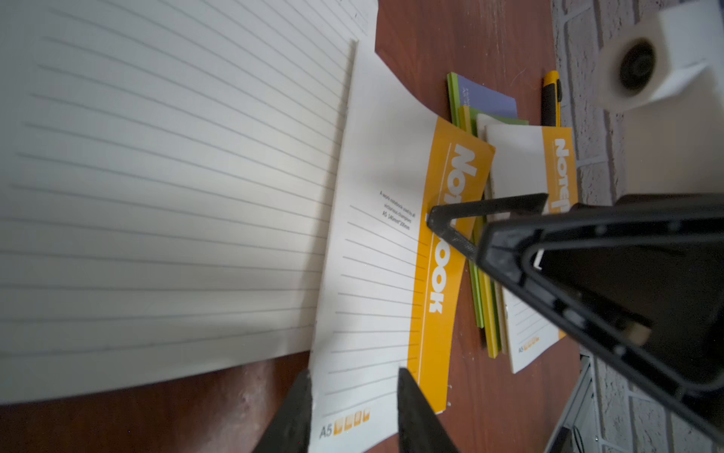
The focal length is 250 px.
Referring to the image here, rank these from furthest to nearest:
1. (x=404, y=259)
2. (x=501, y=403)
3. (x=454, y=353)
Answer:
(x=501, y=403) → (x=454, y=353) → (x=404, y=259)

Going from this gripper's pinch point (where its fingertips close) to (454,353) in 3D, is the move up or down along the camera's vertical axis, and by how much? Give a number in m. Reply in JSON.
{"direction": "down", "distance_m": 0.042}

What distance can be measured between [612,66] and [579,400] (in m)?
0.559

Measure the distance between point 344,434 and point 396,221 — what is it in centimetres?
11.4

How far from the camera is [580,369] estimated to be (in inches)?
19.23

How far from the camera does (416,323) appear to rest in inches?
6.85

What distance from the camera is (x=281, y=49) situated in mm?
118

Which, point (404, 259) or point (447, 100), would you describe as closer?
point (404, 259)

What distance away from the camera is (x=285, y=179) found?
0.385ft

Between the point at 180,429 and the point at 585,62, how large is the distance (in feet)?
2.434

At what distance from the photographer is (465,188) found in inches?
7.73

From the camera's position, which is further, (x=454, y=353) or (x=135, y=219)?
(x=454, y=353)

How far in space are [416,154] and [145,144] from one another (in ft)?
0.476

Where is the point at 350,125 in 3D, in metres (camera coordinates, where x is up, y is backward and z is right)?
(0.056, -0.141, -0.003)

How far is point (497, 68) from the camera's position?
290 millimetres

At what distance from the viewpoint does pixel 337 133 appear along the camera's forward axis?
138 mm

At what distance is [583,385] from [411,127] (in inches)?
23.74

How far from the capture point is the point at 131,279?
8.3cm

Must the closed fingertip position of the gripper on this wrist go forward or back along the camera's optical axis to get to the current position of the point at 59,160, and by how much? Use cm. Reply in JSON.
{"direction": "back", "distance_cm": 2.1}

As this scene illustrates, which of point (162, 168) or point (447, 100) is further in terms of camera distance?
point (447, 100)

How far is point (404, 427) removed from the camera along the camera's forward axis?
7.8cm

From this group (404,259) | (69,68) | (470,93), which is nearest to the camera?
(69,68)

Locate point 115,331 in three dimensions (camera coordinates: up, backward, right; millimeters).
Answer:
(-29, -81, -78)

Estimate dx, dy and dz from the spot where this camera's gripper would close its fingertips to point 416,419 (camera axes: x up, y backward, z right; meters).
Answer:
(0.004, 0.027, 0.016)

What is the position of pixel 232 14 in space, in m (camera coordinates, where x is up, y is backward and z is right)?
(0.085, -0.104, -0.051)

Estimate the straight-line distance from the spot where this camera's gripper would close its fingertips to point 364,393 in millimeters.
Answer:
58

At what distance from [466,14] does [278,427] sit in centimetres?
33.5
